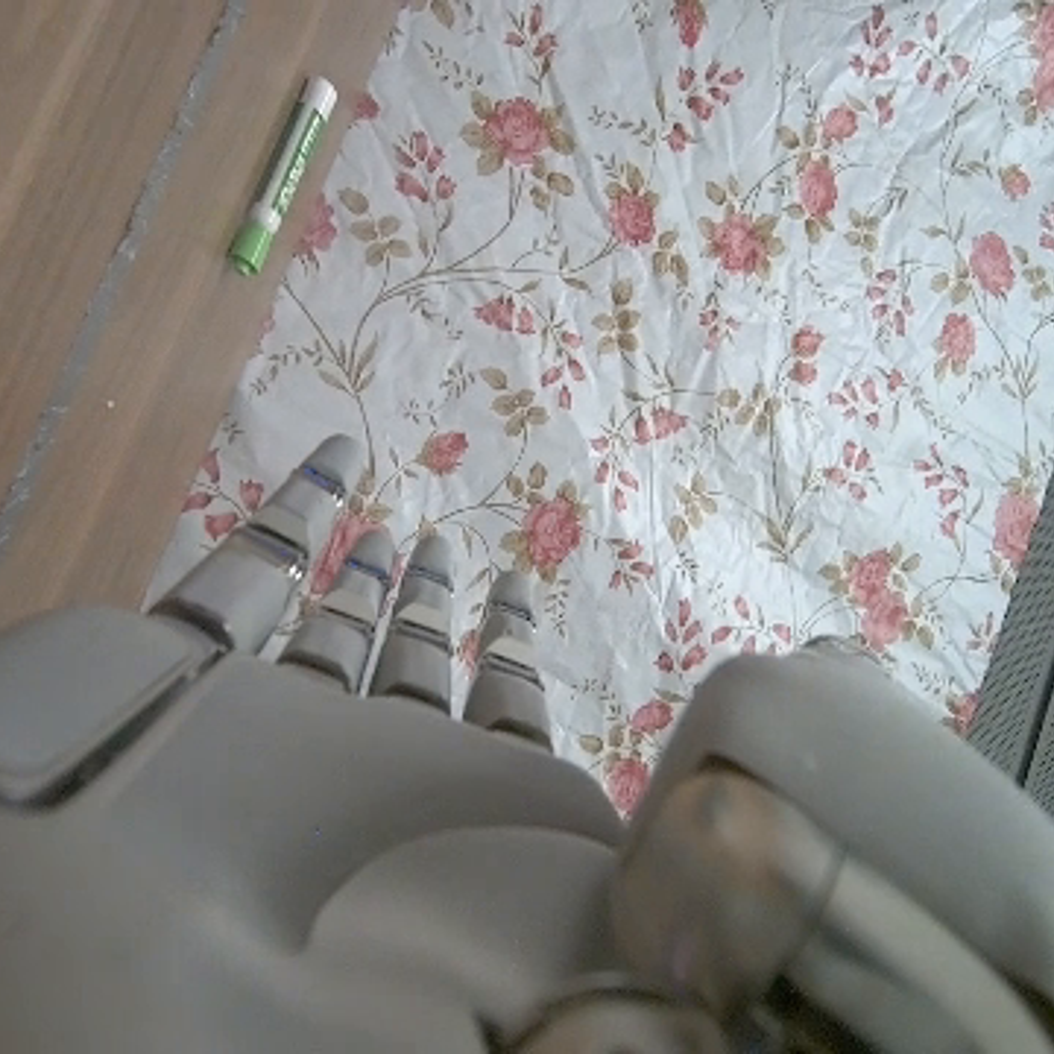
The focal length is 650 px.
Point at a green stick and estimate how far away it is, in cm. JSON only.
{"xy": [282, 177], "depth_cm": 39.9}
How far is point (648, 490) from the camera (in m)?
0.62
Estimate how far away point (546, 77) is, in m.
0.59
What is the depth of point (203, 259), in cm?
35.0
